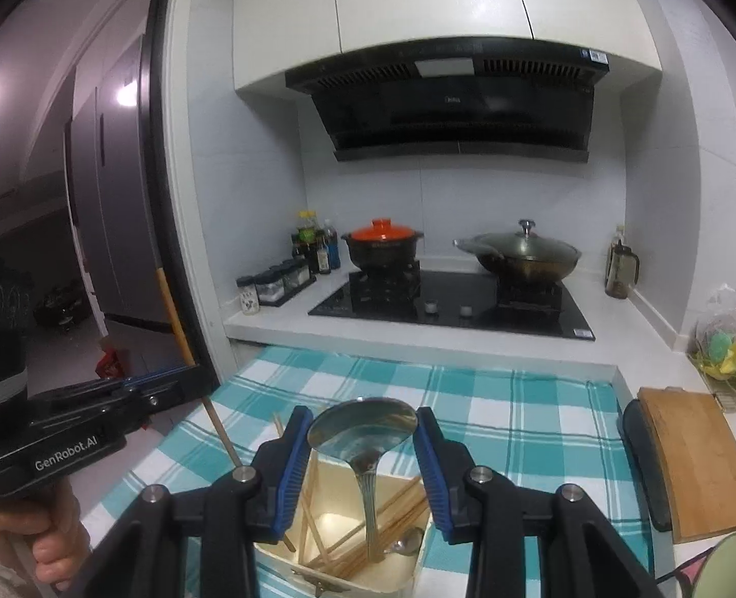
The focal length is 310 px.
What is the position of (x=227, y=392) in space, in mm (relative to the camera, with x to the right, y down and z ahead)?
(-314, 203, 627)

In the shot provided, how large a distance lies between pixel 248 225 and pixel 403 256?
1.632 feet

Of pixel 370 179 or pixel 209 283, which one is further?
pixel 370 179

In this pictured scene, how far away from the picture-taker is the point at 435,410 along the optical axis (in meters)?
0.533

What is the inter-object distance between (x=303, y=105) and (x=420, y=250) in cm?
77.1

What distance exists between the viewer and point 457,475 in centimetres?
7.2

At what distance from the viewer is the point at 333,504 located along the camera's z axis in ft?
1.072

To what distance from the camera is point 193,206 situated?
2.364 ft

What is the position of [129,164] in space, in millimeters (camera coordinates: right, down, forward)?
(-747, -457, 718)

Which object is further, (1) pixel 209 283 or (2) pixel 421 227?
(2) pixel 421 227

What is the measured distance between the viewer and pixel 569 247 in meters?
0.738

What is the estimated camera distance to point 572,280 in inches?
37.91

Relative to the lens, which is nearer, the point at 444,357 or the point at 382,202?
the point at 444,357

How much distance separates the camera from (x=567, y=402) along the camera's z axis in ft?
1.620

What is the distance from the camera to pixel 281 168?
3.520 ft

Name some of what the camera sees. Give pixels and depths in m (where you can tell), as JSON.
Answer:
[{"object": "cutting board", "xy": [693, 462]}, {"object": "orange-lidded pot", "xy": [381, 246], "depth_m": 0.864}, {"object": "wok", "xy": [519, 255], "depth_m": 0.678}, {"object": "black hob", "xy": [453, 304]}, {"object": "metal spoon", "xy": [363, 428], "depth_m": 0.098}]

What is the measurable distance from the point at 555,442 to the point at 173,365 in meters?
1.187

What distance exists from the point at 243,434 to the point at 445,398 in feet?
1.267
